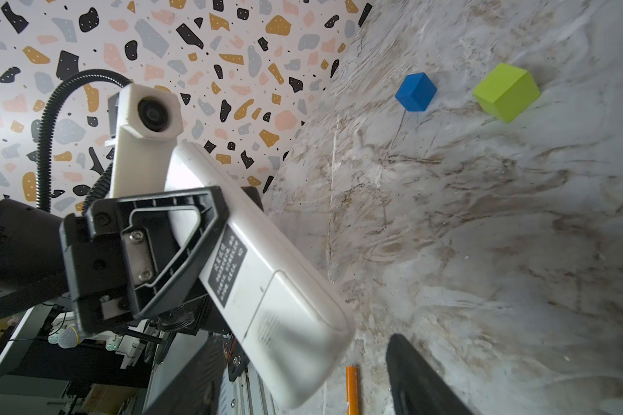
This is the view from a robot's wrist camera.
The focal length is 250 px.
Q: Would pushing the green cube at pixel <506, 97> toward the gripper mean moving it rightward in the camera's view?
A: No
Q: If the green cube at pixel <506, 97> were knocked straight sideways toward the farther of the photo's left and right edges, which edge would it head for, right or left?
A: Left
